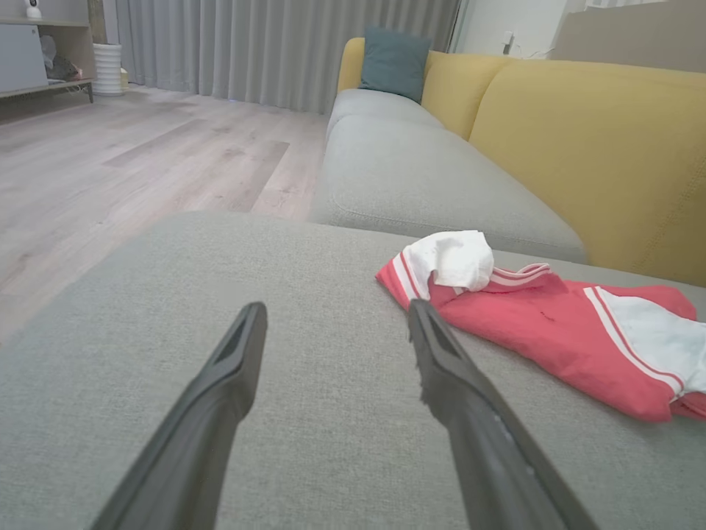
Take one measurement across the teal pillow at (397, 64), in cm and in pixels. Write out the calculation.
Actual size ~ 42.5 cm
Opposite edges: (364, 58), (423, 70)
Apparent size = sqrt((423 - 364)**2 + (70 - 58)**2) = 60 px
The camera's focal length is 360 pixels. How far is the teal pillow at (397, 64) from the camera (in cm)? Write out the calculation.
Depth = focal length * actual size / apparent size = 360 * 42.5 / 60 = 255.0 cm
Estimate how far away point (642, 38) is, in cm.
108.4
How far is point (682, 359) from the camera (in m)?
0.30
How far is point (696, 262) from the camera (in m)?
0.63
